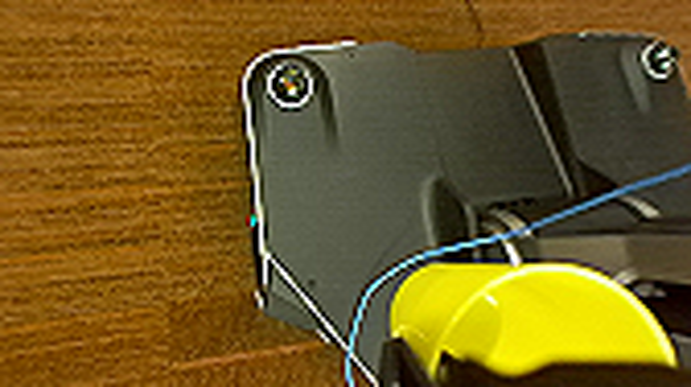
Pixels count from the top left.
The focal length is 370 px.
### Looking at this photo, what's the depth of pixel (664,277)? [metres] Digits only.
0.246

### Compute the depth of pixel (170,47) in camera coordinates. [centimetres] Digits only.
72.1

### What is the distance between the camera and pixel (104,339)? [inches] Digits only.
25.6

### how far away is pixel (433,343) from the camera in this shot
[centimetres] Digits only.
14.5

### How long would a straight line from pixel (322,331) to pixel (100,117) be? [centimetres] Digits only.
57.3

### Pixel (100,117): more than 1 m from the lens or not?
no

